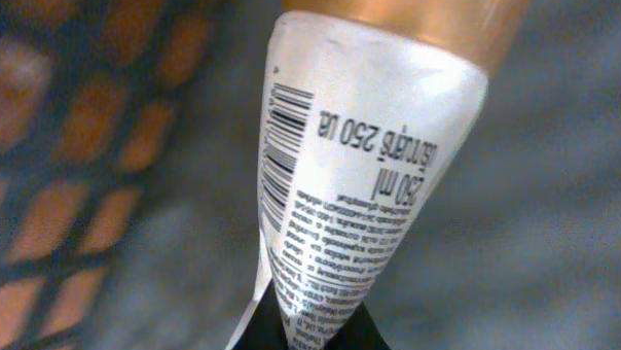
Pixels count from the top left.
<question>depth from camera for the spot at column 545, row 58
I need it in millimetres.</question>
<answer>roughly 143 mm</answer>
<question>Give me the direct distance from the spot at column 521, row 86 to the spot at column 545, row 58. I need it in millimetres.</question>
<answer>roughly 16 mm</answer>
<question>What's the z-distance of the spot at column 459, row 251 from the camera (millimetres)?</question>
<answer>roughly 148 mm</answer>
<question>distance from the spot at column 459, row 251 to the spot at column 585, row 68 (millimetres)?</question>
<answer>roughly 95 mm</answer>
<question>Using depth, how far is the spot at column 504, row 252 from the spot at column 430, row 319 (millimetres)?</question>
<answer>roughly 44 mm</answer>
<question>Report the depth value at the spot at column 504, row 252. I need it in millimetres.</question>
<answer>roughly 143 mm</answer>
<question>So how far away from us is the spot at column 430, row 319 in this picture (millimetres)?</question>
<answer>roughly 149 mm</answer>
